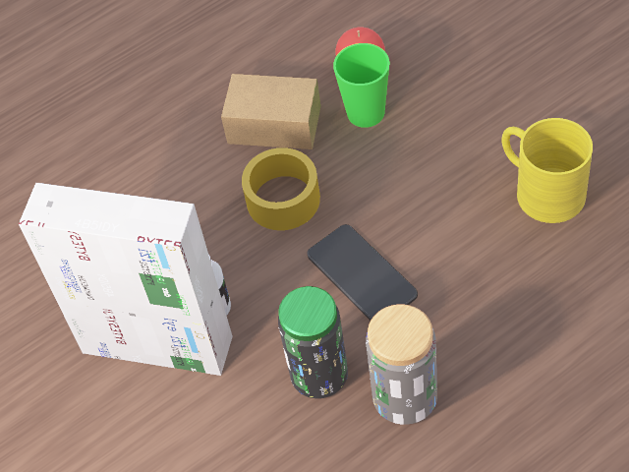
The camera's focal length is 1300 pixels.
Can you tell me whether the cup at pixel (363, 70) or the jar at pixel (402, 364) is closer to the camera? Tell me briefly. The jar, it seems.
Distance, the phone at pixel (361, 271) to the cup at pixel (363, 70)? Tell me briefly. ~0.29 metres
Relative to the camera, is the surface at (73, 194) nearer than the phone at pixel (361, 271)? yes
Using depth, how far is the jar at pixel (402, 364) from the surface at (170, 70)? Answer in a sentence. The distance is about 0.66 metres.
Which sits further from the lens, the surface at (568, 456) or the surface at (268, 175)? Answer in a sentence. The surface at (268, 175) is the farther one.
